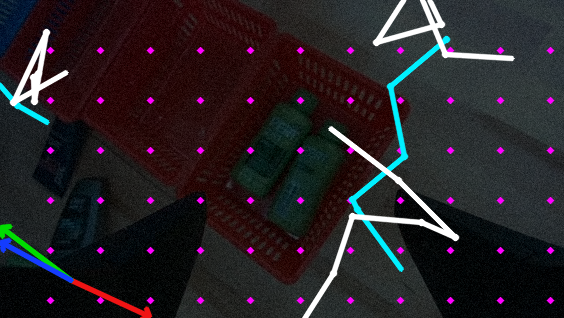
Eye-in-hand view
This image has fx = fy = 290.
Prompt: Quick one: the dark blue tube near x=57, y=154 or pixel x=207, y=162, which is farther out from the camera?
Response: The dark blue tube near x=57, y=154.

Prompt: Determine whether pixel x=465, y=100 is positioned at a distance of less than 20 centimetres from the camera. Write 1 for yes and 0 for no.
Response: 0

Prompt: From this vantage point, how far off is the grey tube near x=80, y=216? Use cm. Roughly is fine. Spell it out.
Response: Twenty-seven centimetres.

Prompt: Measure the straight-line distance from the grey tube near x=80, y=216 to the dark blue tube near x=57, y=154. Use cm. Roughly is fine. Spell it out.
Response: Eight centimetres.

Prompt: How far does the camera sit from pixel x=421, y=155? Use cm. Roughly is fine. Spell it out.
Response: Twenty-five centimetres.

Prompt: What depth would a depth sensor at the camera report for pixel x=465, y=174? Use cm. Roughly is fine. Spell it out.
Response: Twenty-four centimetres.

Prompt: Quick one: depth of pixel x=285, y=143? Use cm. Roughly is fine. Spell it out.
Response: Twenty-four centimetres.

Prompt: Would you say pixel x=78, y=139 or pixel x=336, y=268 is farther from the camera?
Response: Pixel x=78, y=139.

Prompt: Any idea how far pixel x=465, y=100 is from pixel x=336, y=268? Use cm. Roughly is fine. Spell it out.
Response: Eighteen centimetres.

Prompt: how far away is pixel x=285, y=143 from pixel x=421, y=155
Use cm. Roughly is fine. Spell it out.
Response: Twelve centimetres.

